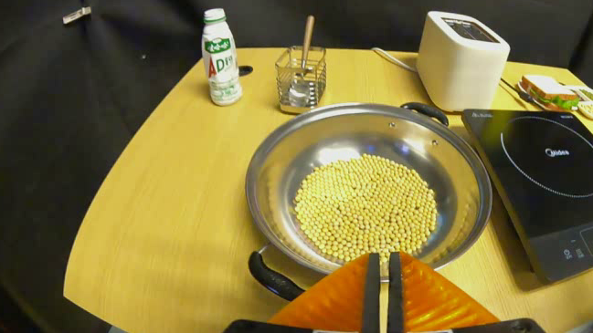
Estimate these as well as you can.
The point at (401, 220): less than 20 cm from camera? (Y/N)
N
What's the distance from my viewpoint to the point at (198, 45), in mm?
823
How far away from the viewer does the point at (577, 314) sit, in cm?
18.6
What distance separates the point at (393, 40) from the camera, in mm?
803
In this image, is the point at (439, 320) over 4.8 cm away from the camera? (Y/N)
Y
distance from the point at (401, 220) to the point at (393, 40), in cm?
72.1
